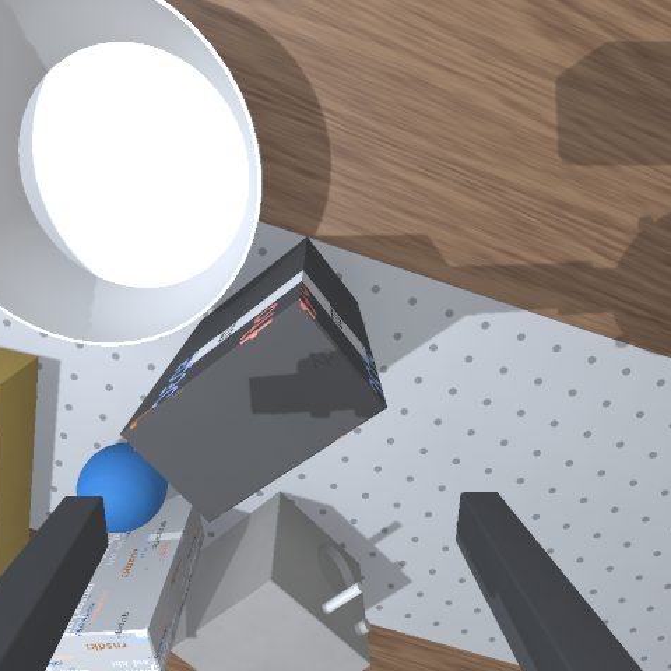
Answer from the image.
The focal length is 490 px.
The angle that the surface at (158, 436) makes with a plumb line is 90°.
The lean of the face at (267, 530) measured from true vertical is 0°.
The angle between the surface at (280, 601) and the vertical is 89°.
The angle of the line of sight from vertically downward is 20°.
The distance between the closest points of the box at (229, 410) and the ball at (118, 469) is 0.065 m.
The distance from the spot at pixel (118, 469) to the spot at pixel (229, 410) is 0.133 m.
